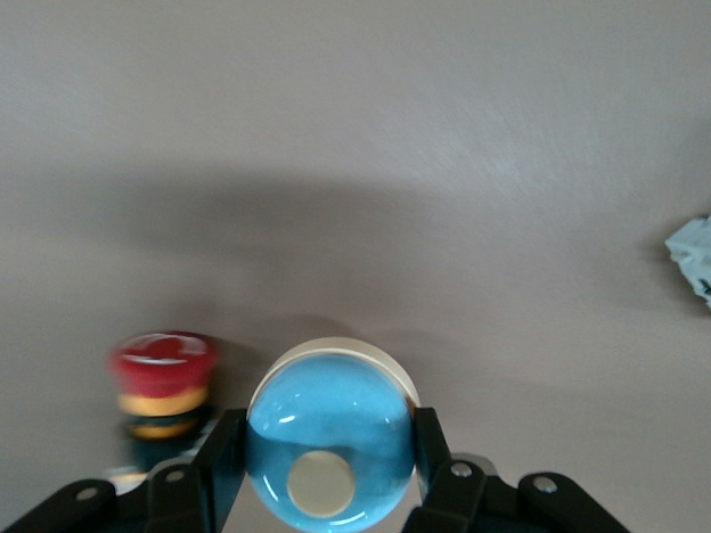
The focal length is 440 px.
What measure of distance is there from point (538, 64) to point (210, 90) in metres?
0.133

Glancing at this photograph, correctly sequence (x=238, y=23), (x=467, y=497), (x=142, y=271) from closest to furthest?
(x=467, y=497), (x=238, y=23), (x=142, y=271)

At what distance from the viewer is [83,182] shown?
0.190m

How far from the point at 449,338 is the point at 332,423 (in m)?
0.085

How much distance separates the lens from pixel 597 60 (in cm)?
17.3

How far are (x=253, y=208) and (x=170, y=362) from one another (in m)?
0.072

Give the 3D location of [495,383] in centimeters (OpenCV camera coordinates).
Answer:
(6.4, 5.3, 20.0)

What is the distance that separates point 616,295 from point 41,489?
29.1 cm

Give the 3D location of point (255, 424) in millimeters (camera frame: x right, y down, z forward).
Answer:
(-31, 50, 138)

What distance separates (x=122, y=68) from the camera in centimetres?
18.1

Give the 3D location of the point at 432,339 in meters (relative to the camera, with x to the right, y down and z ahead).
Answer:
(0.034, 0.033, 0.198)

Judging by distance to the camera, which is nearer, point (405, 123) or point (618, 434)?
point (405, 123)

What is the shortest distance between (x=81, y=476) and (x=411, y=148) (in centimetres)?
22.5

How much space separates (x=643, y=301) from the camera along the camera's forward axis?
0.190 m

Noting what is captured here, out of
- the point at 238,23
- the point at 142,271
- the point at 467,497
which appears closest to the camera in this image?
the point at 467,497

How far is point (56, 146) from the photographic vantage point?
7.38 inches

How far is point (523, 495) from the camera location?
0.103 meters

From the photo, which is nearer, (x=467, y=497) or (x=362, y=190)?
(x=467, y=497)

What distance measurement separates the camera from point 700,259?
6.58 inches

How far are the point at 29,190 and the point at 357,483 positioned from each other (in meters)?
0.184

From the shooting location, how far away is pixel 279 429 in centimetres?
13.2

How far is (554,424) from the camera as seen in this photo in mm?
203

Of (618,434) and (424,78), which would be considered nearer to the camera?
(424,78)
